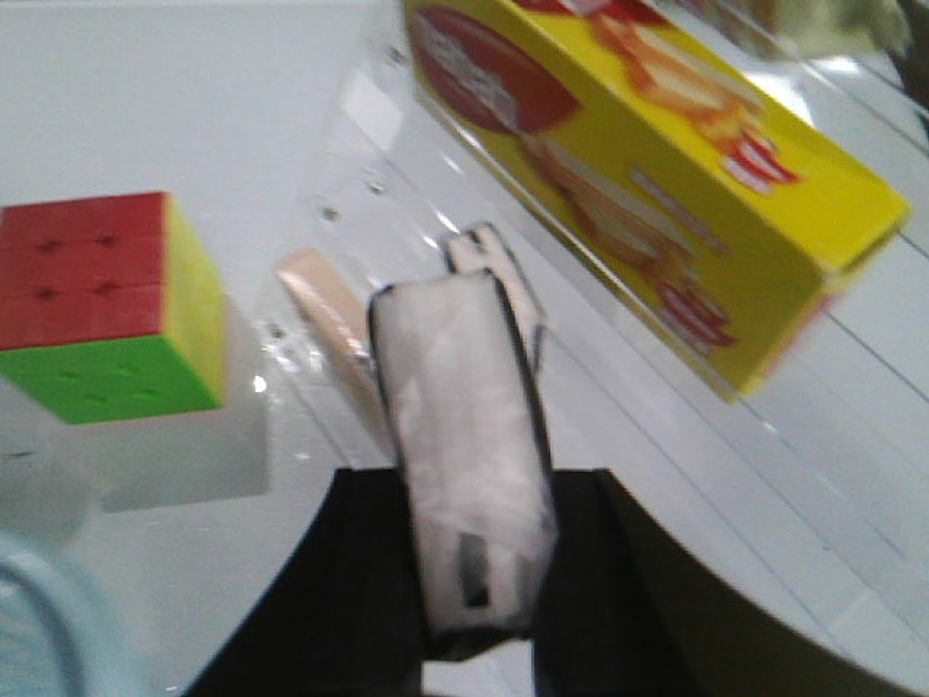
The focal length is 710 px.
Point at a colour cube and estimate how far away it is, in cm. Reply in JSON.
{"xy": [111, 289], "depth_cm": 34.7}
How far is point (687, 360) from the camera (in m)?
0.274
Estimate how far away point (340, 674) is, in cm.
7.1
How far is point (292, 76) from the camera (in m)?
0.550
